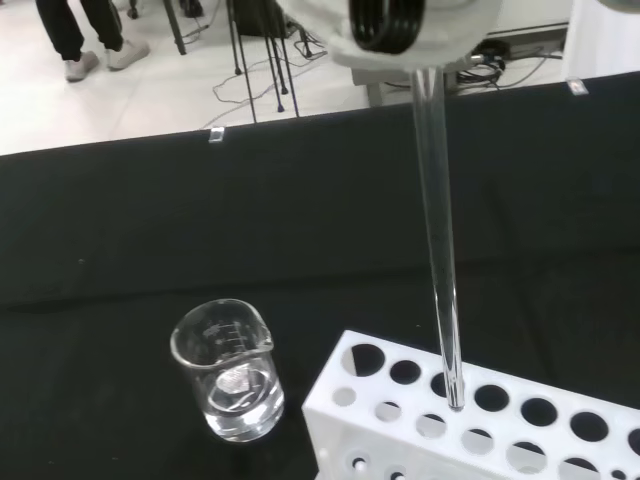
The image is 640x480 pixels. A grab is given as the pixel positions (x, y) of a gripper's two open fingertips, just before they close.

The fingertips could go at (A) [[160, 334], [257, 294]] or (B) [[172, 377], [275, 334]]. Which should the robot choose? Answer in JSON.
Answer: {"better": "B", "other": "slips"}

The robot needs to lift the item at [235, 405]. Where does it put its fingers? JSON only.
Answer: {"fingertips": [[168, 379], [279, 332]]}

